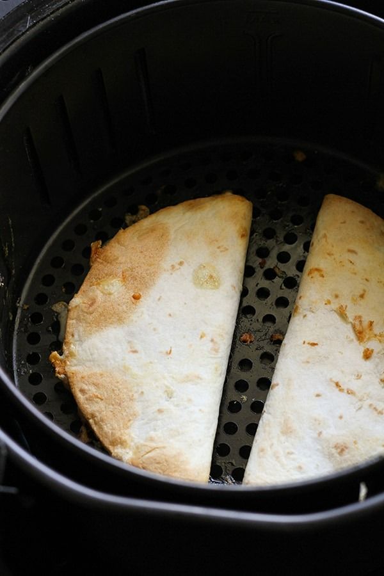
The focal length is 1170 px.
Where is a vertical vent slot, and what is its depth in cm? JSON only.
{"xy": [145, 88], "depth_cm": 68.4}
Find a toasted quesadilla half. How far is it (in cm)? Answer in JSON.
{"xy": [158, 333], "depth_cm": 63.2}
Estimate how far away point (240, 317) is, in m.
0.65
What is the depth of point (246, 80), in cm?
68.9
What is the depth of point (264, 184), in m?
0.70
